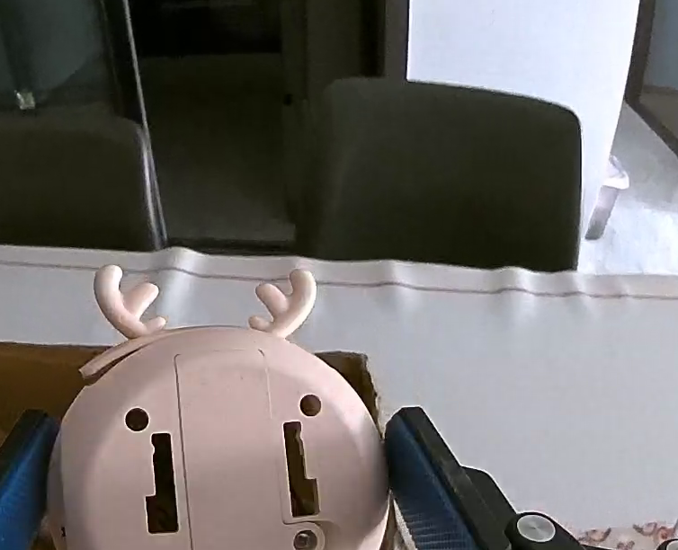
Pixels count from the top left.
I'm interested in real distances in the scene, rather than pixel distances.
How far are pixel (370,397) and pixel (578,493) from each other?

That's roughly 0.237 m.

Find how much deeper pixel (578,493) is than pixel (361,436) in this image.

Estimated 0.274 m.

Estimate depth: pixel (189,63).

Approximately 3.063 m.

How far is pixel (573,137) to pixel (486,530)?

It's about 0.701 m.

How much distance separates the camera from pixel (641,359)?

Maybe 0.490 m.

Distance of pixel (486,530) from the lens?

The depth is 0.078 m.

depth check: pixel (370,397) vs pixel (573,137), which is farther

The more distant is pixel (573,137).

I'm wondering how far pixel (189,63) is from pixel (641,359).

Straight line: 3.133 m.

